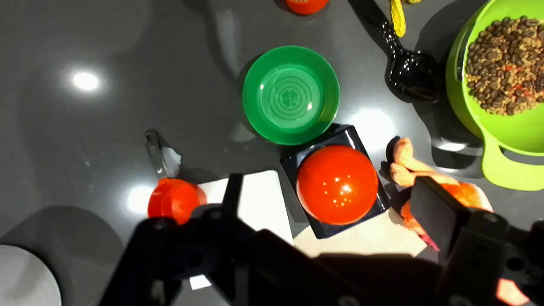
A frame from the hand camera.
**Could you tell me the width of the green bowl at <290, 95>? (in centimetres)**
About 12.1 centimetres.

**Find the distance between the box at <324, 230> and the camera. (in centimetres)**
About 36.9 centimetres.

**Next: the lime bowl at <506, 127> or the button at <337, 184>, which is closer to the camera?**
The button.

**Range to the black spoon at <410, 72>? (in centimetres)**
About 39.5 centimetres.

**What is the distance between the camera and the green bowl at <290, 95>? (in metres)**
About 0.423 metres.

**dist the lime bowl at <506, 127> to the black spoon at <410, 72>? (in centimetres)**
About 14.4 centimetres.

